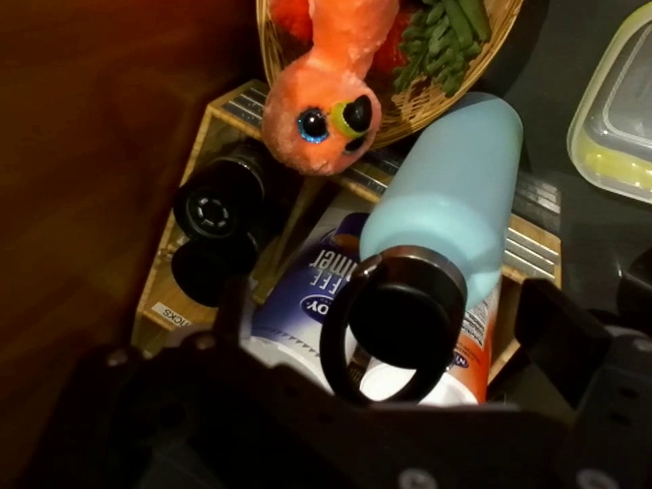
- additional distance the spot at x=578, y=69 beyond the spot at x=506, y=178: 68 millimetres
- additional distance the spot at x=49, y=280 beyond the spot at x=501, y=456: 234 millimetres
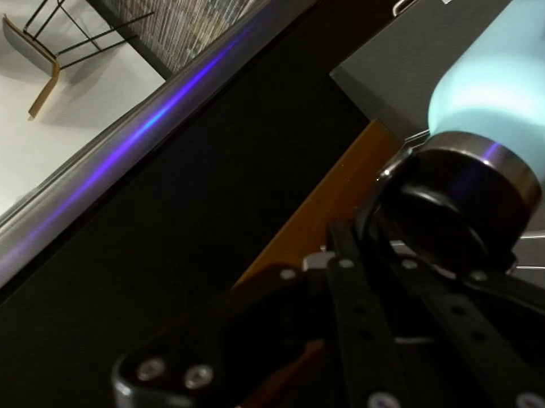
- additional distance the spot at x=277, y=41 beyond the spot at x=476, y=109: 574 millimetres
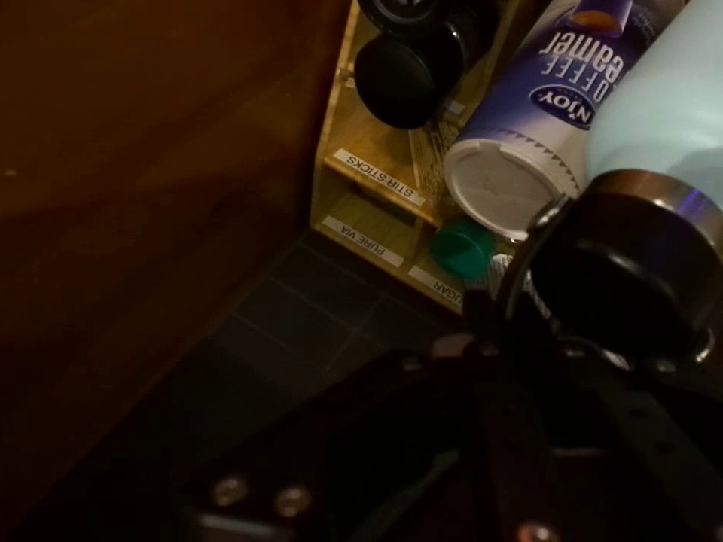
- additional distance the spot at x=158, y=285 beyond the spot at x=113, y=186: 84 millimetres
